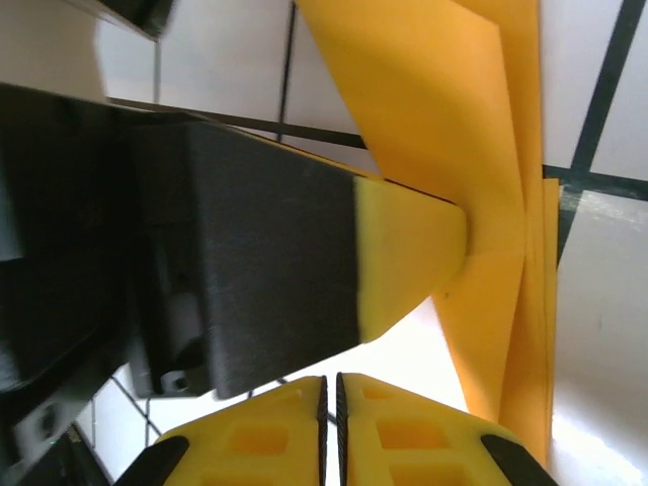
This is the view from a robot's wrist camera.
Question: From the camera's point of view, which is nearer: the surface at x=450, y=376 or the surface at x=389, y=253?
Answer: the surface at x=389, y=253

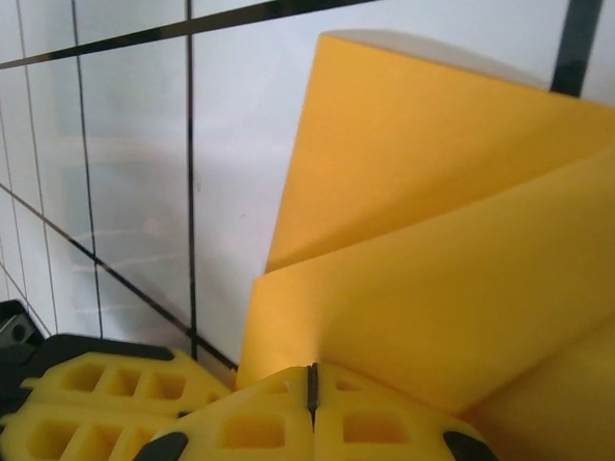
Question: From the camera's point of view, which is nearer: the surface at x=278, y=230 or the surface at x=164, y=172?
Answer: the surface at x=278, y=230

